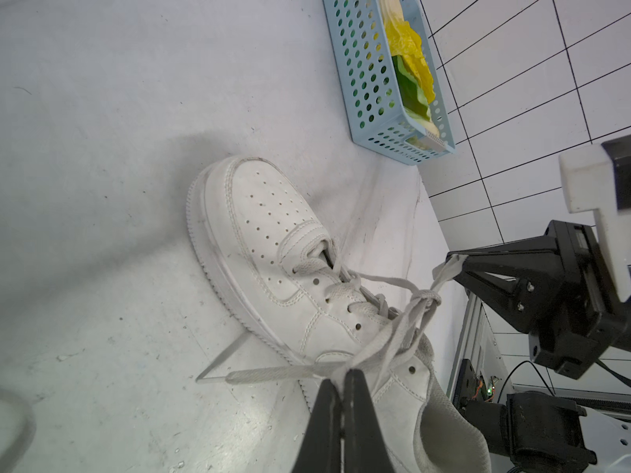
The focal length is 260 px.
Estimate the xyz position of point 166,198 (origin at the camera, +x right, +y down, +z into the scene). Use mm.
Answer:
(-99, -24, 182)

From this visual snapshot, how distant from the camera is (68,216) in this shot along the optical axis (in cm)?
14.6

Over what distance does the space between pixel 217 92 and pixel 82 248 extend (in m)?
0.151

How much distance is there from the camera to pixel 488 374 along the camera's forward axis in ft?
1.733

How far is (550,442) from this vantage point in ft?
1.017

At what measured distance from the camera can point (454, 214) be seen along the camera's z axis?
58.0 cm

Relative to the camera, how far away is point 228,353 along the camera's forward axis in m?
0.189

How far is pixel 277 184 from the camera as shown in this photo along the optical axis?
184 millimetres

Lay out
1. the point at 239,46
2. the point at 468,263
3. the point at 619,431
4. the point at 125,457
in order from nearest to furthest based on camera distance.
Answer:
the point at 125,457 < the point at 468,263 < the point at 239,46 < the point at 619,431

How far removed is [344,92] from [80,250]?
0.338 m

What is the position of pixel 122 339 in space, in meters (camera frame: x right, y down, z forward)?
(-0.106, 0.053, 0.151)

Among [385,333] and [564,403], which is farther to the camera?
[564,403]

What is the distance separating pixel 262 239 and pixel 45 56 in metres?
0.150

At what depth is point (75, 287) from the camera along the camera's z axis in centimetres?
14.3

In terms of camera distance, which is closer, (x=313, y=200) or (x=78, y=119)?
(x=78, y=119)

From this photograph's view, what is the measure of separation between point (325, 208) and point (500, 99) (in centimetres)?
40.7

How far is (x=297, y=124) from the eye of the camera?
0.961 feet

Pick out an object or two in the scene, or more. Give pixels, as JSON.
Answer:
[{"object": "lace", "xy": [283, 371]}]
